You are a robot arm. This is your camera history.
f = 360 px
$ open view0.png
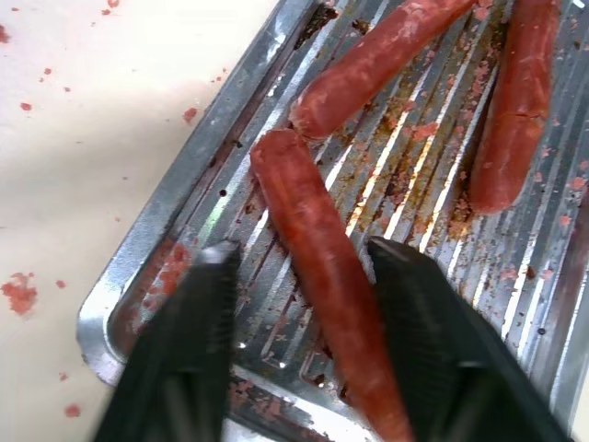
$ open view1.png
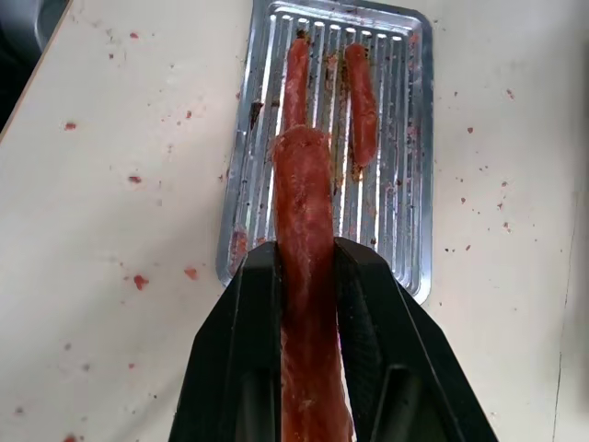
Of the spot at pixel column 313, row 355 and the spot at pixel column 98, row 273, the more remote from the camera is the spot at pixel column 98, row 273.
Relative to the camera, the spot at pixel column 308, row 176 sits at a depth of 9 cm.
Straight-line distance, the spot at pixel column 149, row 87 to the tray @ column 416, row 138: 20 cm.
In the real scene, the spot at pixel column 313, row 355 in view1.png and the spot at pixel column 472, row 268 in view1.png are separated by 21 cm, point to point.
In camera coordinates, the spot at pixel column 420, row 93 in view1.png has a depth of 27 cm.
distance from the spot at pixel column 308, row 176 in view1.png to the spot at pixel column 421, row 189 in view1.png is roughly 19 cm
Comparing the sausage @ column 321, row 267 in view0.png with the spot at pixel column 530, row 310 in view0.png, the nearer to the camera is the sausage @ column 321, row 267 in view0.png.
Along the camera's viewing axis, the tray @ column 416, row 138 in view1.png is 26 cm out.
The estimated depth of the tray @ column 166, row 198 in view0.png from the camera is 11 cm.
